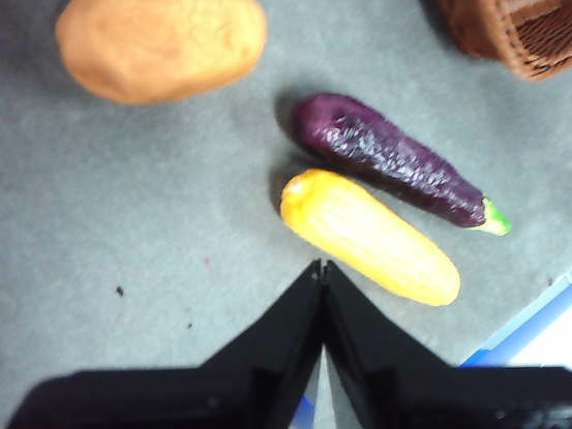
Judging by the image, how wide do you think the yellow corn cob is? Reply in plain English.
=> The span of the yellow corn cob from edge to edge is 3.7 cm.
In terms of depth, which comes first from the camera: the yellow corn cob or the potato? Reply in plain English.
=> Checking the yellow corn cob against the potato, the one with less depth is the potato.
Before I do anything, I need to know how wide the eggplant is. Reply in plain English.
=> The real-world width of the eggplant is close to 3.4 cm.
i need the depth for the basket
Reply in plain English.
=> Relative to the camera, the basket sits at a depth of 37.4 cm.
